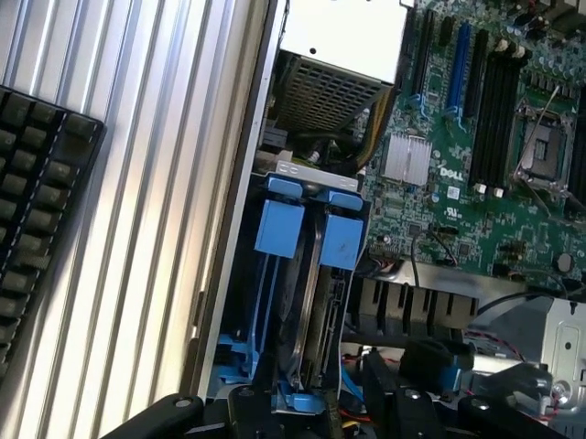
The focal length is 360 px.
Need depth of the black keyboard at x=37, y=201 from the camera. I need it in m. 0.262 metres.
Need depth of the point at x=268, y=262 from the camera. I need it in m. 0.211 metres.
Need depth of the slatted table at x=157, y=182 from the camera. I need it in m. 0.315 metres.
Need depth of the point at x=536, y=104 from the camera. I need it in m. 0.376 metres.
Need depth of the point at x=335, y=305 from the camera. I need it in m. 0.190 metres.
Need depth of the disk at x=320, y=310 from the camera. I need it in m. 0.187 metres.
